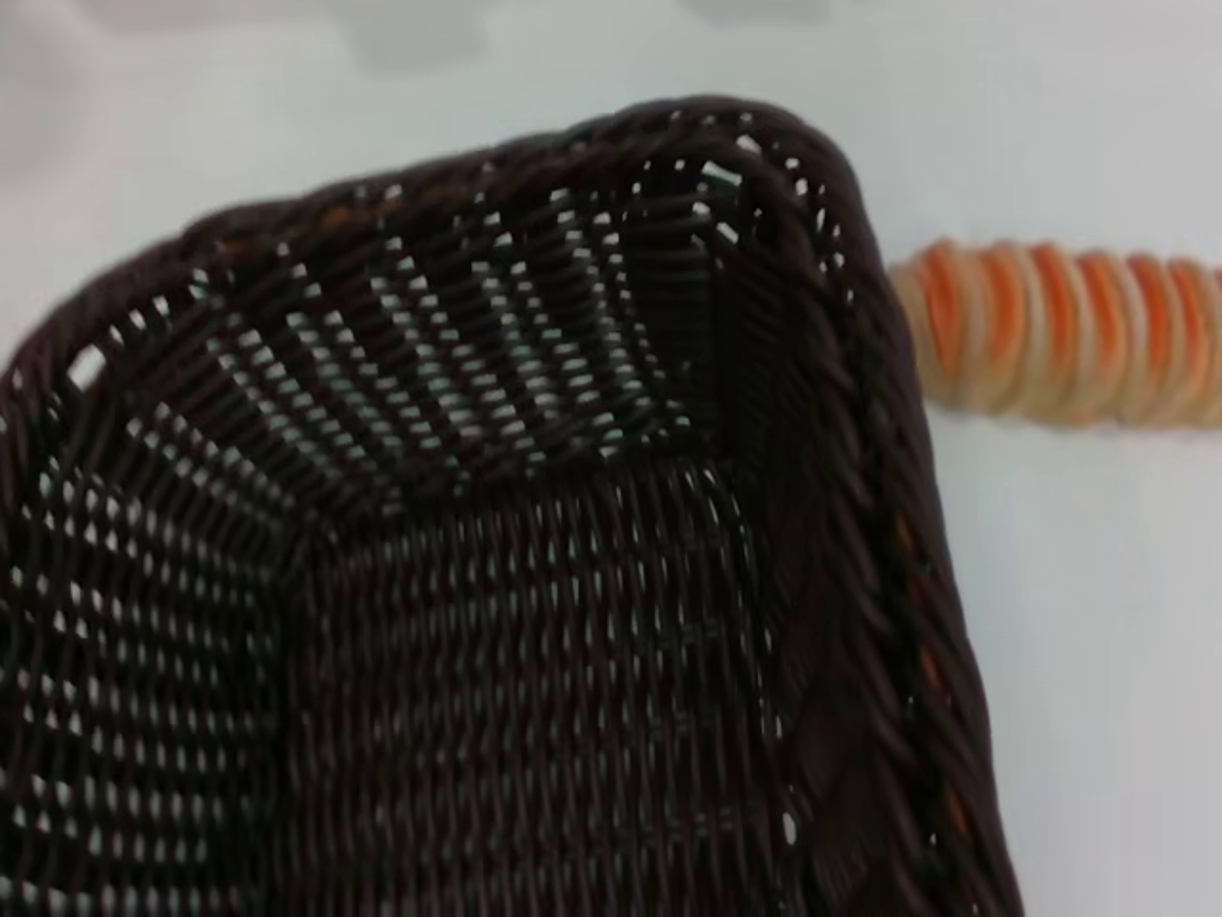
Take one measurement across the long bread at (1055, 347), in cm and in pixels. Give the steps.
Actual span ≈ 6.2 cm
Edges: (1054, 424), (1058, 245)
Span in pixels = √((1058 − 1054)² + (424 − 245)²) = 179 px
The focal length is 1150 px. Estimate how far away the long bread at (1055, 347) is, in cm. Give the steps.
Depth = focal length × actual span / span in pixels = 1150 × 6.2 / 179 = 39.8 cm
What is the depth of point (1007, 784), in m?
0.353
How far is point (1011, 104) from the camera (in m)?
0.472
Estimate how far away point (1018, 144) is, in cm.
46.2
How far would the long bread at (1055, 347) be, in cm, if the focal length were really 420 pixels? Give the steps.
Depth = focal length × actual span / span in pixels = 420 × 6.2 / 179 = 14.5 cm
